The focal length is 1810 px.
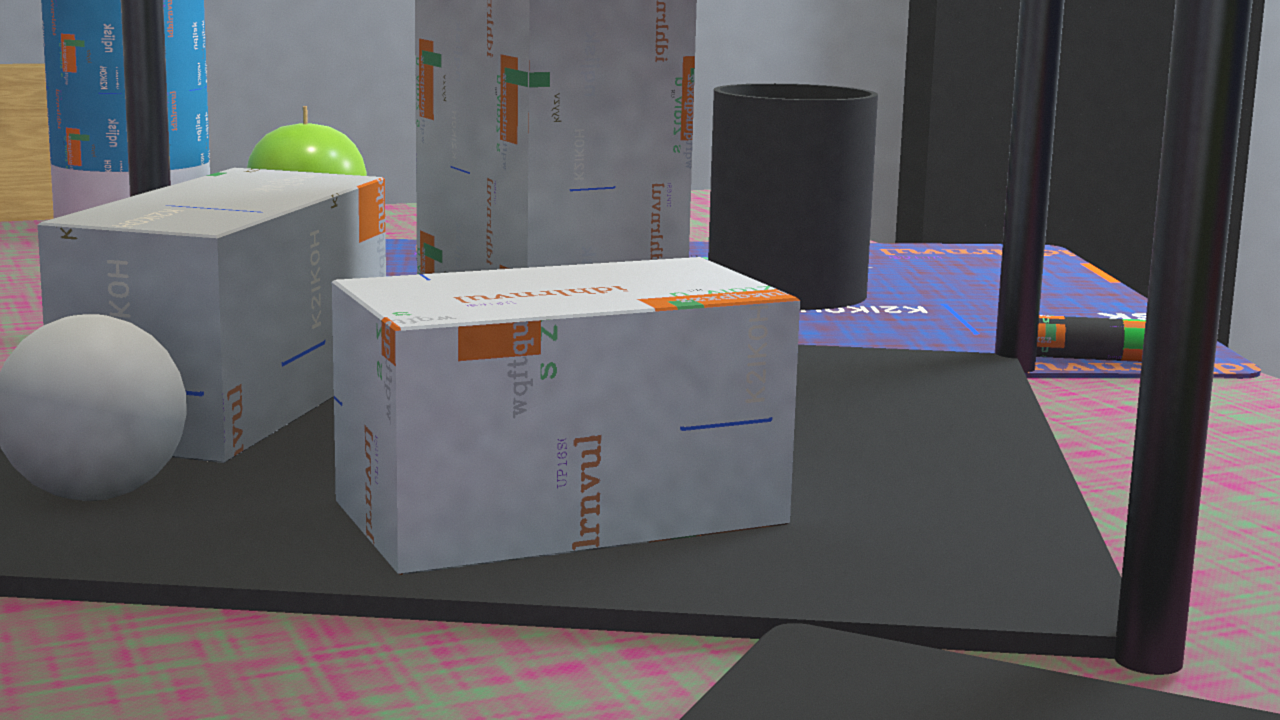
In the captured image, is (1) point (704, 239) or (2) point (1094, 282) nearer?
(2) point (1094, 282)

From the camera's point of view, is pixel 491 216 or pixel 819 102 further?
pixel 819 102

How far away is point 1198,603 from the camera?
20.31 inches

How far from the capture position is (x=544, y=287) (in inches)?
21.11

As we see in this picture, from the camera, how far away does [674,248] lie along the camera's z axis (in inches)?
25.02

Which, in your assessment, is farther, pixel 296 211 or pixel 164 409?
pixel 296 211

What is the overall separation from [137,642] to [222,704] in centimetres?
4.7

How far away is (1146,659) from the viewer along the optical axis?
0.46m

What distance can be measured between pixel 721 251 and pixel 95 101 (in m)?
0.36

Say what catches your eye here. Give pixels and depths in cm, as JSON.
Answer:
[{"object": "battery", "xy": [1090, 338], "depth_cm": 77.5}, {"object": "mug", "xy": [794, 188], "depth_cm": 85.3}]

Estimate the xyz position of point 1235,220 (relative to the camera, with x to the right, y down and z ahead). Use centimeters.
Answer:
(105.3, -24.7, 319.3)

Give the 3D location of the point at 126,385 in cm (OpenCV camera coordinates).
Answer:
(-15.1, 0.7, 53.0)

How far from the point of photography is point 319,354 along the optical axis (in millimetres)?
658

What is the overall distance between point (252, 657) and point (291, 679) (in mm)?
18

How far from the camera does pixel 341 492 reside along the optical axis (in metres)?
0.55

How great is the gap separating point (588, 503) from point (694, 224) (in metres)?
0.60

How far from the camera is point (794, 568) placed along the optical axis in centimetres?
51.2

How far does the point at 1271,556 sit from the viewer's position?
55.5 centimetres
